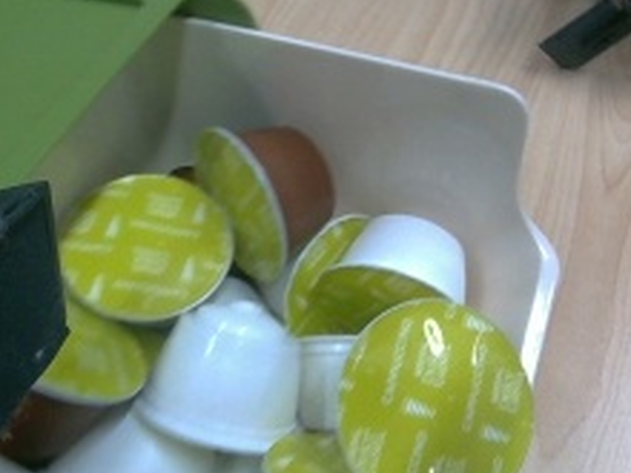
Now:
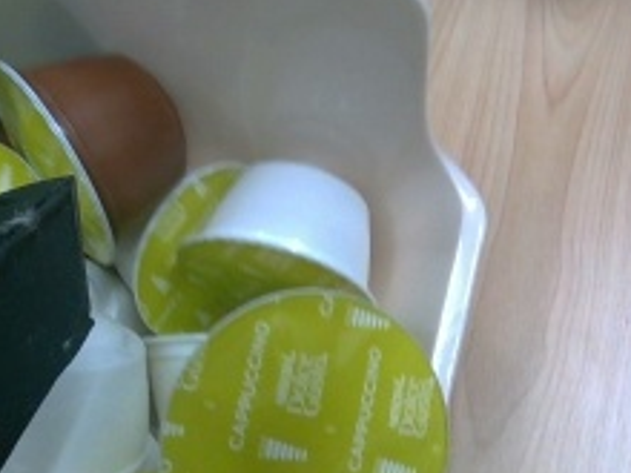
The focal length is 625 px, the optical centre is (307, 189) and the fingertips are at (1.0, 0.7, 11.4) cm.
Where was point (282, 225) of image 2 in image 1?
[405, 259]
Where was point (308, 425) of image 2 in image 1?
[435, 393]
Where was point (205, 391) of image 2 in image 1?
[367, 361]
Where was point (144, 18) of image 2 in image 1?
[316, 103]
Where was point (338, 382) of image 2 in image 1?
[457, 365]
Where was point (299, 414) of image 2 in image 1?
[430, 384]
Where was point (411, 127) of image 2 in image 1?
[503, 196]
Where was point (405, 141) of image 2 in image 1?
[497, 206]
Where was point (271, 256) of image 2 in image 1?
[398, 281]
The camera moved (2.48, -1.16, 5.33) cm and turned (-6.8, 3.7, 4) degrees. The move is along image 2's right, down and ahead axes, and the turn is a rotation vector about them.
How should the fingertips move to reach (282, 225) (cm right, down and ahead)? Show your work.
Same point in image 1: (405, 259)
Lens distortion: small
With the camera's turn undone = (405, 259) rotated by (6.8, -3.7, -4) degrees = (366, 179)
Disparity in x = 366 - 282 = 84 px
Pixels from centre = 366 - 307 = 59 px
Depth = (focal length · move right - pixels from centre · move ahead) / disparity = (625 · 2.48 - 59 · 5.33) / 84 = (1550 - 314.47) / 84 = 1235.53 / 84 = 14.7 cm
Right of the camera = (x - centre x) · depth / focal length = (282 - 307) · 14.7 / 625 = -0.6 cm
Down from the camera = (y - centre y) · depth / focal length = (225 - 189) · 14.7 / 625 = 0.8 cm
Offset = (right, down, depth) - fingertips = (-0.6, 0.8, 14.7) - (1.0, 0.7, 11.4) = (-1.6, 0.1, 3.3) cm
Between the fingers? no
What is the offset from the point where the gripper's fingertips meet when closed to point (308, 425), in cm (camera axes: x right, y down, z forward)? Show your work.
Same point in image 1: (435, 393)
Lens distortion: small
With the camera's turn undone = (435, 393) rotated by (6.8, -3.7, -4) degrees = (401, 304)
Disparity in y = 304 - 425 = -121 px
Pixels from centre = 304 - 189 = 115 px
Depth = (focal length · move down - pixels from centre · move ahead) / disparity = (625 · (-1.16) - 115 · 5.33) / (-121) = (-725 - 612.95) / (-121) = -1337.95 / (-121) = 11.1 cm
Right of the camera = (x - centre x) · depth / focal length = (308 - 307) · 11.1 / 625 = 0.0 cm
Down from the camera = (y - centre y) · depth / focal length = (425 - 189) · 11.1 / 625 = 4.2 cm
Offset = (right, down, depth) - fingertips = (0.0, 4.2, 11.1) - (1.0, 0.7, 11.4) = (-1.0, 3.5, -0.3) cm
Between the fingers? no
